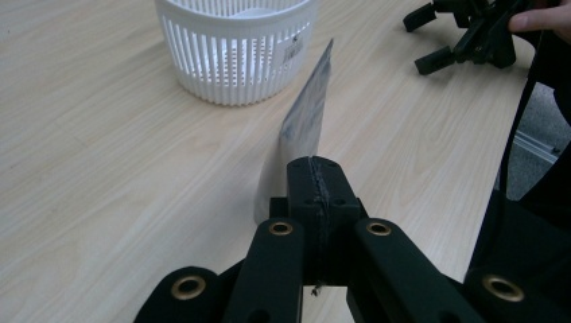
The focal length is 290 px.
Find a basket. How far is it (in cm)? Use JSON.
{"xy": [236, 41], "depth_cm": 22.9}
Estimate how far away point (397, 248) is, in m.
0.067
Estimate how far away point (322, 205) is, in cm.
8.5
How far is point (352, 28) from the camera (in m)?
0.411
